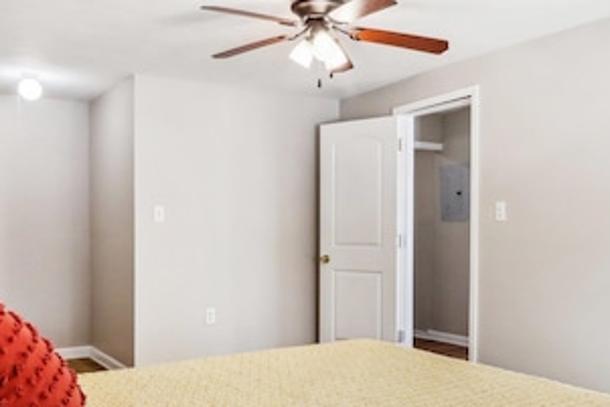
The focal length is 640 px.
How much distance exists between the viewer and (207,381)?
2.06m

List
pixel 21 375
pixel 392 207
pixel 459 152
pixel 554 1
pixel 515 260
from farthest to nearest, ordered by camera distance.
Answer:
pixel 459 152, pixel 392 207, pixel 515 260, pixel 554 1, pixel 21 375

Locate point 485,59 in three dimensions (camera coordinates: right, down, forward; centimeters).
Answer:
(114, -90, 400)

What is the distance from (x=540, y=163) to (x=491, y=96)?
565mm

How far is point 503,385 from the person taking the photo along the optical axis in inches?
77.0

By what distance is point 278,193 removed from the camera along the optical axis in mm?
5133

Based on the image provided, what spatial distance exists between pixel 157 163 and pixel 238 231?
0.81 meters

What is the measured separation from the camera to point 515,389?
1901 mm

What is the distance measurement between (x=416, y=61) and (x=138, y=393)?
299 cm

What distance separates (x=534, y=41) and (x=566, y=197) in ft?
3.07

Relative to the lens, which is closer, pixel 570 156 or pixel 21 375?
pixel 21 375

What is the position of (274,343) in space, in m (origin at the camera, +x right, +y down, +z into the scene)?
(-0.23, 1.12, 5.07)

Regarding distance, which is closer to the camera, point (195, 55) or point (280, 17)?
point (280, 17)

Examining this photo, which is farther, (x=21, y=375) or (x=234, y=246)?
(x=234, y=246)

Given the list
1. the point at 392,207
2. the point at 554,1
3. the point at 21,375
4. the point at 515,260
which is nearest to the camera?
the point at 21,375

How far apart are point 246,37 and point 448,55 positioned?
1306 mm

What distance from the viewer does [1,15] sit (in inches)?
133

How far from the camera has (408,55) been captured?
160 inches

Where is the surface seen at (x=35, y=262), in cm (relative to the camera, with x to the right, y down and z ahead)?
(-219, 49, 532)

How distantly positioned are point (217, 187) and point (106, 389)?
2966 mm

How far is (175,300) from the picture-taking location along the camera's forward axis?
4609mm

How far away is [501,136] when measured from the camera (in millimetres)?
3878

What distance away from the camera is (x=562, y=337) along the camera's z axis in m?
3.46
